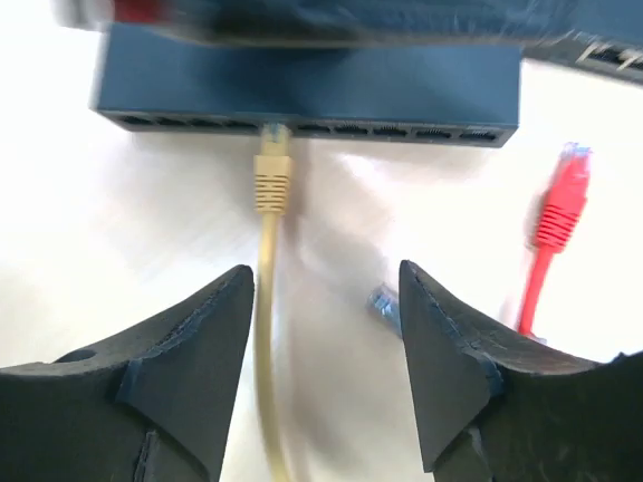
Suppose you tipped the photo onto its side so its top edge faced right. Which of the red plug @ (562, 205) or the dark switch @ (305, 89) would sit nearer the right edge?
Answer: the dark switch
Viewed upside down, would the yellow plug @ (272, 175) look higher in the photo than the dark switch @ (305, 89)?
Answer: yes
If the red plug @ (562, 205) and the dark switch @ (305, 89) swapped places, which way would the dark switch @ (305, 89) have to move across the image, left or right?
Answer: right
Rotate the picture so its left edge becomes the top. Is the dark switch @ (305, 89) now above or below the red plug @ (562, 205)?
Answer: above
